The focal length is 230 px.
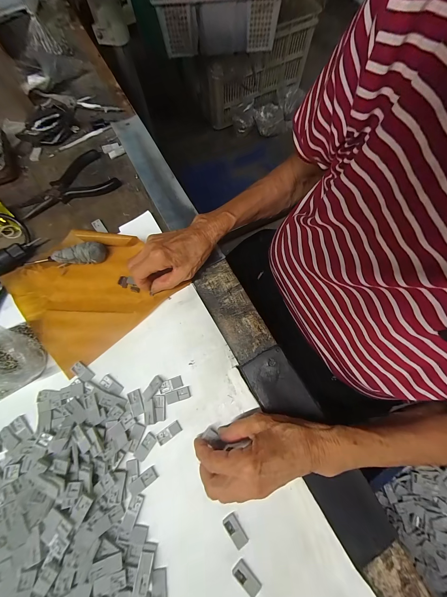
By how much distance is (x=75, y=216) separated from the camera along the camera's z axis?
35.9 centimetres

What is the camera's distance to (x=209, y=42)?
92.1 centimetres

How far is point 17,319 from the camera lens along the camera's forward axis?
311 mm

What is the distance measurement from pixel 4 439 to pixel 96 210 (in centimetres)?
32.5

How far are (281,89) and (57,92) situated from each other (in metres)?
1.350

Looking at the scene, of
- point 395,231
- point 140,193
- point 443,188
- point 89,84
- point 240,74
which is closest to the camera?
point 443,188

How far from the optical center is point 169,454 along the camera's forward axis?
0.255 metres

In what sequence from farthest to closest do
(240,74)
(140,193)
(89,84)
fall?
1. (240,74)
2. (89,84)
3. (140,193)

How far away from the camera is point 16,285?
1.032 feet

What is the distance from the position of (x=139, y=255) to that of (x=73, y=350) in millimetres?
150

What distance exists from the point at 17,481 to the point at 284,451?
0.283 meters

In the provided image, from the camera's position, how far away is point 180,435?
259 millimetres

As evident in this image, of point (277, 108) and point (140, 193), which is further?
point (277, 108)

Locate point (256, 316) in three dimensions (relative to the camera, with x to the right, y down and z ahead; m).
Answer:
(0.045, 0.025, 0.303)

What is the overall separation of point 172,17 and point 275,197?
3.668 feet

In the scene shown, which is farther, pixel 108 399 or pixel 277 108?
pixel 277 108

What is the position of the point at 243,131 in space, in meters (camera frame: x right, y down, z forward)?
(0.113, -0.961, 1.301)

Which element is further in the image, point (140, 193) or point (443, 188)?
point (140, 193)

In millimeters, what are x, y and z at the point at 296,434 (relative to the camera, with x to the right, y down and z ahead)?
(67, 125, 208)

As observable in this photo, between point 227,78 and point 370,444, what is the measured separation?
1.547m

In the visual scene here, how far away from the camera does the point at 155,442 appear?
0.257 metres

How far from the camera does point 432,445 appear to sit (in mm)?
216

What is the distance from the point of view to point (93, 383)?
0.276 metres
